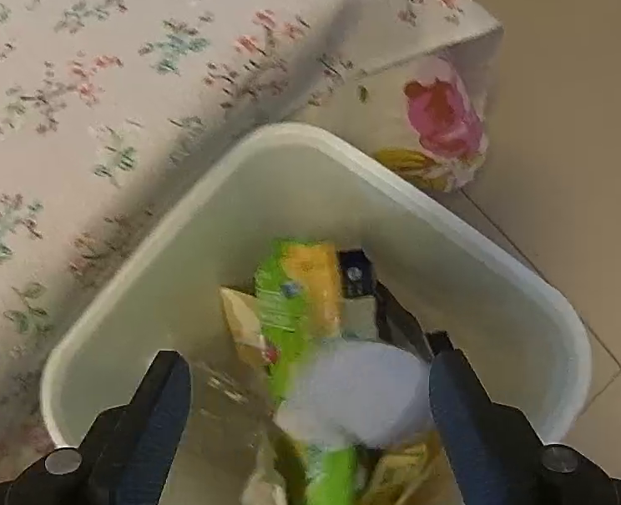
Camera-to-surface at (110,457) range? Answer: ~7.7 cm
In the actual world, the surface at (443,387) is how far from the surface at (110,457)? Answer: ~6.6 cm
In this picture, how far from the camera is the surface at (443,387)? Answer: ~10.2 cm
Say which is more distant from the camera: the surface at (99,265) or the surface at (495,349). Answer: The surface at (495,349)
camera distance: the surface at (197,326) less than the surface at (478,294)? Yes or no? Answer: No
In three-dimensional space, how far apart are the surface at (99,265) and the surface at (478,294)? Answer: ~19.8 cm
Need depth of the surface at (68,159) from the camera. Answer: ~23.5 cm
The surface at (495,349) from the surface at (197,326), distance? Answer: ~19.7 cm
